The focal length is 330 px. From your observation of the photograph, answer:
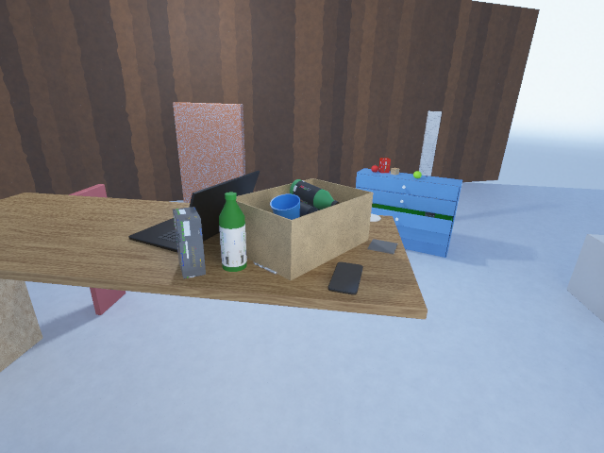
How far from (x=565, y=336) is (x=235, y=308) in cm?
198.7

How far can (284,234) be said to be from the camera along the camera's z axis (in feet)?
2.81

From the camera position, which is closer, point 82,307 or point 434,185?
point 82,307

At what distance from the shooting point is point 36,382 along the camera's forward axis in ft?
5.12

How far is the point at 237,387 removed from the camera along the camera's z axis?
1.56 meters

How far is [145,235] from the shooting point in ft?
3.64

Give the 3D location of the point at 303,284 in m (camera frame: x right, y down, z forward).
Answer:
(0.004, 0.151, 0.871)

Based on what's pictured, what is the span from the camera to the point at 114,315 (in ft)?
6.68

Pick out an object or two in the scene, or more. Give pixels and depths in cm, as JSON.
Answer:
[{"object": "bottle", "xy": [312, 194], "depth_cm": 106.8}, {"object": "phone", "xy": [345, 278], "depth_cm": 88.7}, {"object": "cup", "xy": [286, 204], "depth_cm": 100.5}]

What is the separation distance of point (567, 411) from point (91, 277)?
77.31 inches

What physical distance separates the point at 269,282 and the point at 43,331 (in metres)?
1.76

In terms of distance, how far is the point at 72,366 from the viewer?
1656 mm

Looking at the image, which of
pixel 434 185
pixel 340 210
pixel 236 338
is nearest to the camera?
pixel 340 210

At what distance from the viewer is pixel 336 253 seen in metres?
1.02

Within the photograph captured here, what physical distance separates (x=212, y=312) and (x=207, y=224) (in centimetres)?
118.6

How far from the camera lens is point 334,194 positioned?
119.3cm

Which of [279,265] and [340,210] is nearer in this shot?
[279,265]

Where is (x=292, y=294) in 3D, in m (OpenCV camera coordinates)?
(-0.024, 0.169, 0.824)
